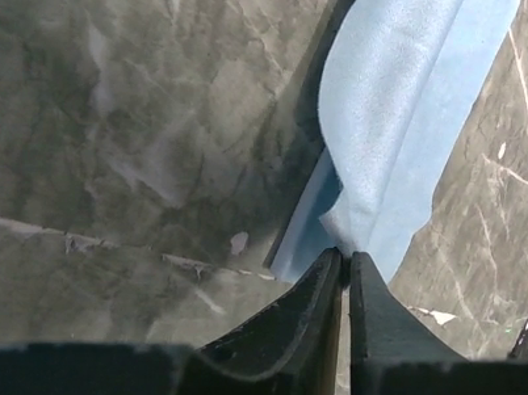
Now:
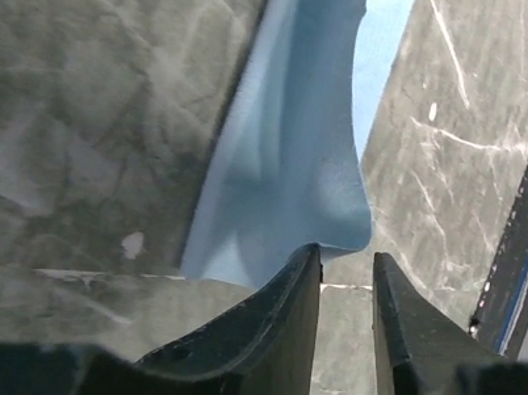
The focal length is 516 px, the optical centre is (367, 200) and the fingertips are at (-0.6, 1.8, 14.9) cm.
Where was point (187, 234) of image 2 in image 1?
[281, 238]
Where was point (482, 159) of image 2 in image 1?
out of view
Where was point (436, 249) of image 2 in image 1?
[487, 282]
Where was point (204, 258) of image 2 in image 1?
[291, 262]
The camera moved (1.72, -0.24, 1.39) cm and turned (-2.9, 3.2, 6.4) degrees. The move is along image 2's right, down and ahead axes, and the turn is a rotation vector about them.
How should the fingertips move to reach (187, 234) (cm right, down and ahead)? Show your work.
Match in image 1: (281, 238)
Lens distortion: small
Corrected for the turn = (281, 238) rotated by (2.9, -3.2, -6.4) degrees = (255, 223)
Shift in x = 255 - 187 = 68 px
Pixels from centre = 255 - 367 = -112 px
Depth = (focal length × move right - pixels from centre × move ahead) / shift = (516 × 1.72 - (-112) × 1.39) / 68 = (887.52 - (-155.68)) / 68 = 1043.2 / 68 = 15.3 cm
Right of the camera = (x - centre x) × depth / focal length = (187 - 367) × 15.3 / 516 = -5.3 cm
Down from the camera = (y - centre y) × depth / focal length = (234 - 200) × 15.3 / 516 = 1.0 cm
Offset = (right, down, depth) - fingertips = (-5.3, 1.0, 15.3) - (-0.6, 1.8, 14.9) = (-4.7, -0.8, 0.4) cm
Between the fingers? maybe
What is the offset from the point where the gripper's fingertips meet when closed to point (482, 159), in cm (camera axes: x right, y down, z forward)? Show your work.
Match in image 1: out of view, so can't triangulate
Depth ≈ 28.7 cm
Right of the camera = (x - centre x) × depth / focal length = (482 - 367) × 28.7 / 516 = 6.4 cm
Down from the camera = (y - centre y) × depth / focal length = (159 - 200) × 28.7 / 516 = -2.3 cm
Offset = (right, down, depth) - fingertips = (6.4, -2.3, 28.7) - (-0.6, 1.8, 14.9) = (7.0, -4.1, 13.8) cm
Between the fingers? no
